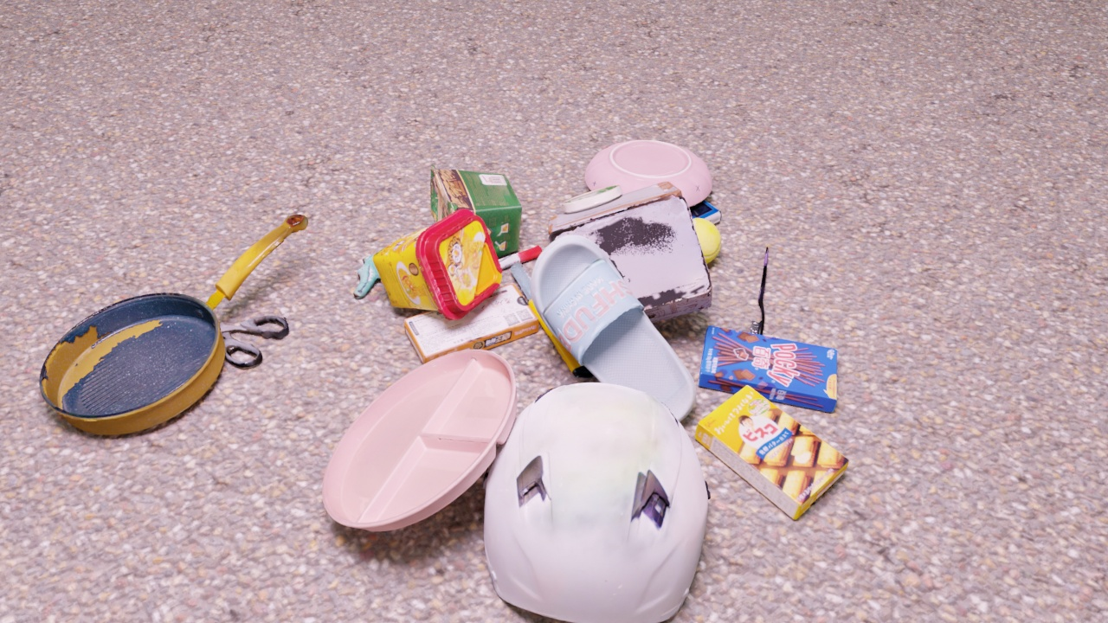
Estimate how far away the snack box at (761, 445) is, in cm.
85.6
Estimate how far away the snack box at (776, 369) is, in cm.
94.5
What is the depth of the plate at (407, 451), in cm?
80.5
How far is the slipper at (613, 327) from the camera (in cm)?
87.7
